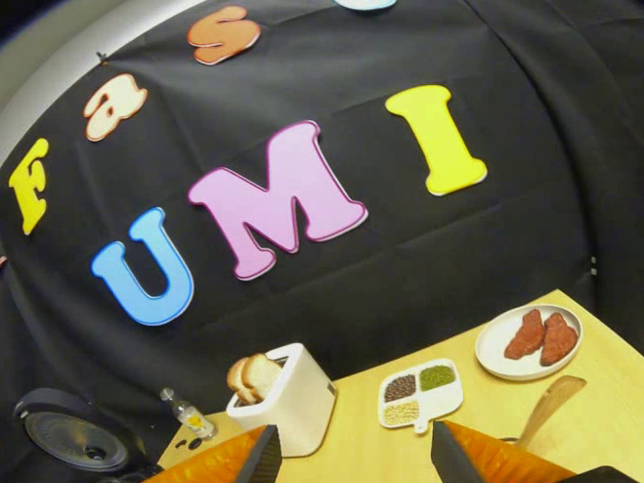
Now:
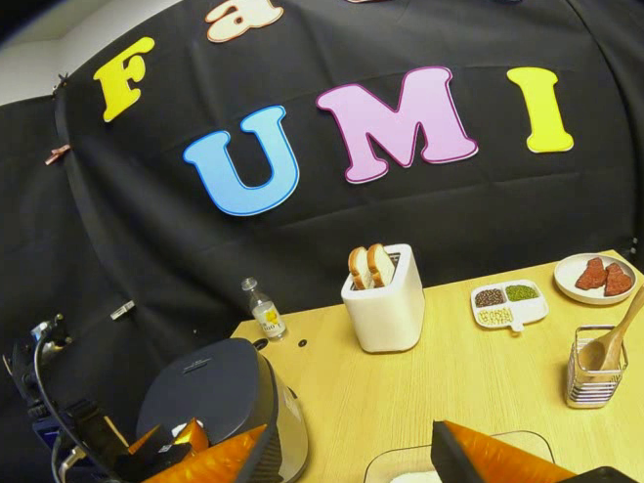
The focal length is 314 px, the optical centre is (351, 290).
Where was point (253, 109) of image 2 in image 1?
[137, 213]
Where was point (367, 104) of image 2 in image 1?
[237, 188]
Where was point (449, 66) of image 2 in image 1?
[314, 118]
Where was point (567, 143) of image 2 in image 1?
[477, 171]
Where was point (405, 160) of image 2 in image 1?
[290, 245]
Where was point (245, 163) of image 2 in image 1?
[143, 273]
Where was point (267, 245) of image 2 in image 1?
[187, 350]
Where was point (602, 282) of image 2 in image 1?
[538, 344]
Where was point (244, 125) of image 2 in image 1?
[133, 233]
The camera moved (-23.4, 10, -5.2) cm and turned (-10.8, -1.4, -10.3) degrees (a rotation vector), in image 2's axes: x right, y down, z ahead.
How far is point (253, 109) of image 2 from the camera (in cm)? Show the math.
Same point in image 1: (137, 213)
Lens distortion: too large to triangulate
Estimated depth ≈ 68.2 cm
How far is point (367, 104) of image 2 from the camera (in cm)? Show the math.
Same point in image 1: (237, 188)
Lens distortion: too large to triangulate
Estimated depth ≈ 66.7 cm
